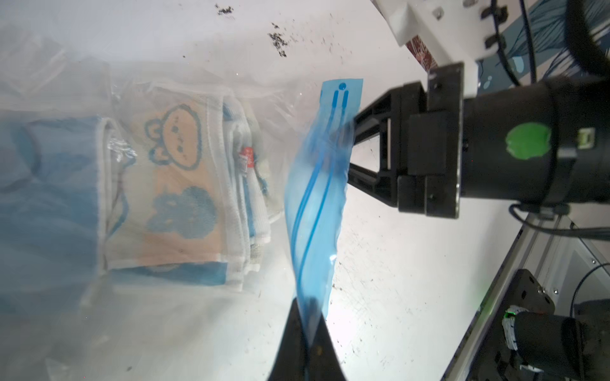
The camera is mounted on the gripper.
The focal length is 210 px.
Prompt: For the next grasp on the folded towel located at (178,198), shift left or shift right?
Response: Left.

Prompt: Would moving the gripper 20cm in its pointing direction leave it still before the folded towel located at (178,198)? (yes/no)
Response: No.

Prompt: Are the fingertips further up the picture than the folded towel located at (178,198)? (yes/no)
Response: No.

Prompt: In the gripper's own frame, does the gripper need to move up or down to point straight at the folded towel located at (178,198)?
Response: Down.

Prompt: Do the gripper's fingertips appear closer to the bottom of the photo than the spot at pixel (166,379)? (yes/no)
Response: No.

